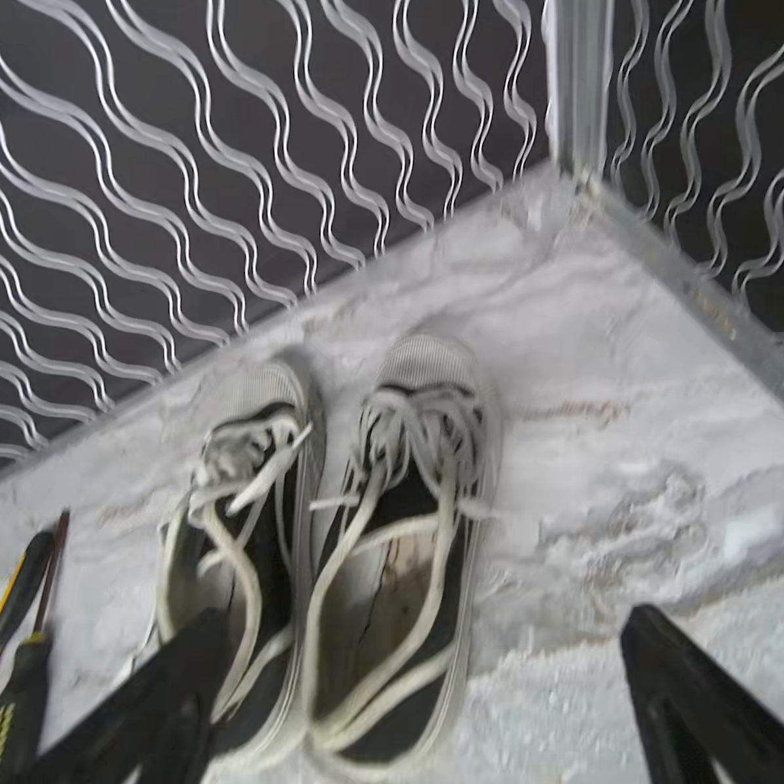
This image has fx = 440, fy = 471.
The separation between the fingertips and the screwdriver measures 376 mm.
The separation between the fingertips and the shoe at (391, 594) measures 178 mm.
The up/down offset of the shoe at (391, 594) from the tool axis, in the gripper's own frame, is 132 mm down.
